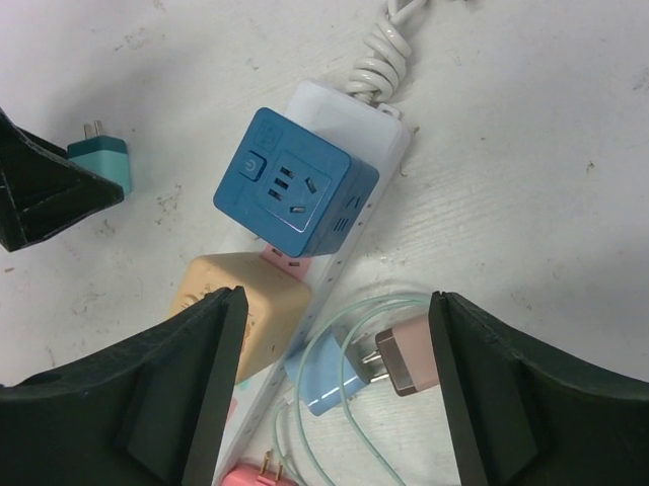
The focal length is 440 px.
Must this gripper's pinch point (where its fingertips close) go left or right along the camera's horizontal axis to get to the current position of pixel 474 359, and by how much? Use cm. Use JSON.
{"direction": "right", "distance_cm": 3.1}

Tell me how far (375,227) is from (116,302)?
0.764 feet

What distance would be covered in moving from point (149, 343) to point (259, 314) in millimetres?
136

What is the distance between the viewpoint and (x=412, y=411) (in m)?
0.285

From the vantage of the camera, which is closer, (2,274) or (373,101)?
(373,101)

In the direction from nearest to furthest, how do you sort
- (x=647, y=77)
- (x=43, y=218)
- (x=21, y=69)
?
(x=647, y=77) → (x=43, y=218) → (x=21, y=69)

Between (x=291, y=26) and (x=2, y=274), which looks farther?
(x=2, y=274)

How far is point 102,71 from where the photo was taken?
0.384 metres

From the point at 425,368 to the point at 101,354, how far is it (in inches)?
8.06

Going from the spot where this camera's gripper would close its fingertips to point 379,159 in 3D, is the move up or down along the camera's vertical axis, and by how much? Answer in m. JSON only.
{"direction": "up", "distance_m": 0.068}

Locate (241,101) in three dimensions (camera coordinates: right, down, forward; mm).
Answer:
(-62, -106, 334)

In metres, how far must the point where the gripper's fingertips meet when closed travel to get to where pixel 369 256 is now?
0.150

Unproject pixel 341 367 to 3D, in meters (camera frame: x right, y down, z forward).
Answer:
(0.011, 0.076, 0.270)

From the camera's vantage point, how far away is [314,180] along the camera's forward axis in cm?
21.5

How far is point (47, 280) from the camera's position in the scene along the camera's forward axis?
0.407 meters

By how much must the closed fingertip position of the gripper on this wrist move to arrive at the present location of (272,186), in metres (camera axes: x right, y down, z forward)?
(-0.030, -0.046, 0.074)

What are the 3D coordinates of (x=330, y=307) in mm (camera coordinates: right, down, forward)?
(4, 45, 308)

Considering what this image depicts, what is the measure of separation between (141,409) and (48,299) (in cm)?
39.4

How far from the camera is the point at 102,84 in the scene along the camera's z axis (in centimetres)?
38.4

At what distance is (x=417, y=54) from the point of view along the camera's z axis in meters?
0.285

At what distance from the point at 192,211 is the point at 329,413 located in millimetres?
184

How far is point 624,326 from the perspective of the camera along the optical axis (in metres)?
0.241

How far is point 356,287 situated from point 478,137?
125mm

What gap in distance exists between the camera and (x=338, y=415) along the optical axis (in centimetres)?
30.4

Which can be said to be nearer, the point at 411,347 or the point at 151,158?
the point at 411,347

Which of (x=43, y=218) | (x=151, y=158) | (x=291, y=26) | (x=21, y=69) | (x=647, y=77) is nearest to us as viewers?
(x=647, y=77)

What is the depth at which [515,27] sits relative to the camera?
26.3 centimetres
